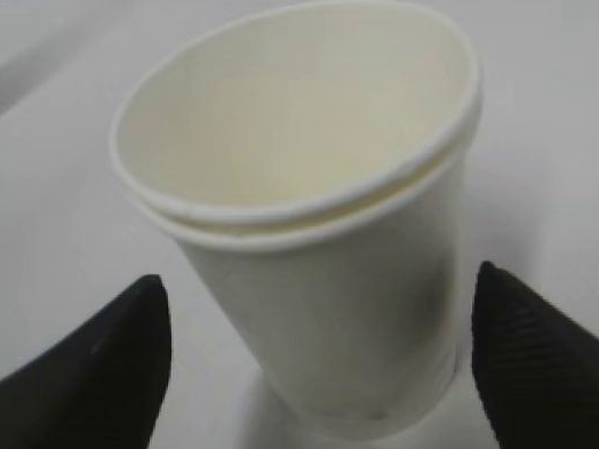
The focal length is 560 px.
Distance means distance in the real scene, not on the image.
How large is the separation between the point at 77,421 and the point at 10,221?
209 mm

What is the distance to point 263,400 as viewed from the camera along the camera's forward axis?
16.3 centimetres

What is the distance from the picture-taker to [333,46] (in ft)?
0.44

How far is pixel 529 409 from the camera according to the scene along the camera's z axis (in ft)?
0.31

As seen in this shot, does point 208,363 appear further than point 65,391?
Yes

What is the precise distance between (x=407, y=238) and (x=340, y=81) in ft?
0.18

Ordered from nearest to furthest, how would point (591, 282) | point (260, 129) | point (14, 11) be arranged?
1. point (260, 129)
2. point (591, 282)
3. point (14, 11)

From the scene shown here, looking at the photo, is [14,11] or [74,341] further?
[14,11]

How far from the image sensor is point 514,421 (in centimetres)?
10.0

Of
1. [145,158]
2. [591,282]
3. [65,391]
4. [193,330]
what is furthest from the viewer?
[193,330]

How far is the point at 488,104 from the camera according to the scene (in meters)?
0.24

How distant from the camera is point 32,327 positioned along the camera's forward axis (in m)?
0.21

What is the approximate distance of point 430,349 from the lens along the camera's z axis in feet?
0.42

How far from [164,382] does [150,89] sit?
6.2 centimetres

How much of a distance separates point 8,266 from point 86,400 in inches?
6.94

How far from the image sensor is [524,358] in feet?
0.31

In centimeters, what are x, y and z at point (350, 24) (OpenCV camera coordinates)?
(1.2, -4.7, 12.9)

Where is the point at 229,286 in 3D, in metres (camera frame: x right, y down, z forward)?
(-0.012, 0.011, 0.101)

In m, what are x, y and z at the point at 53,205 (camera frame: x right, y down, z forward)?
(-0.113, -0.009, 0.265)

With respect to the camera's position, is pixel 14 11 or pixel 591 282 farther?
pixel 14 11

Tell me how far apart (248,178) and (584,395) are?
3.62 inches

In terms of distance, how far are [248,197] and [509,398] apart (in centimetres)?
7.7

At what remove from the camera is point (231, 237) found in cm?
8.7
